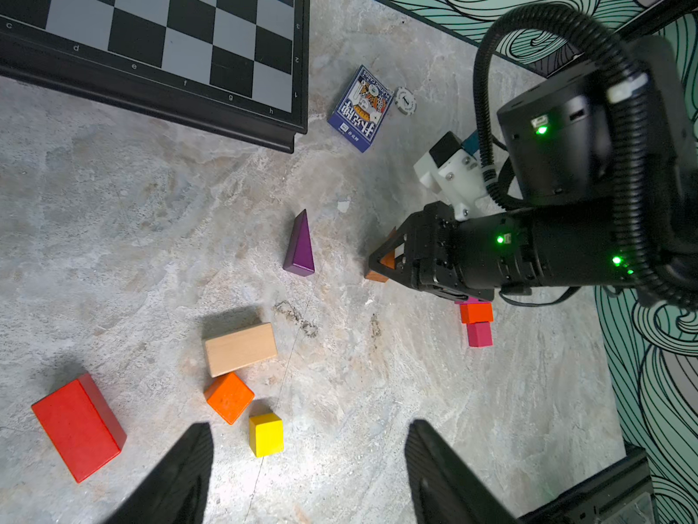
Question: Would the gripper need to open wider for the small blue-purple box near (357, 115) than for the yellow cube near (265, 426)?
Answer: yes

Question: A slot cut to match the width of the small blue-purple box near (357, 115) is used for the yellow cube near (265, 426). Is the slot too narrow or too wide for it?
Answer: too wide

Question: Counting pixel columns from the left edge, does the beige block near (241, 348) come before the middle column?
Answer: yes

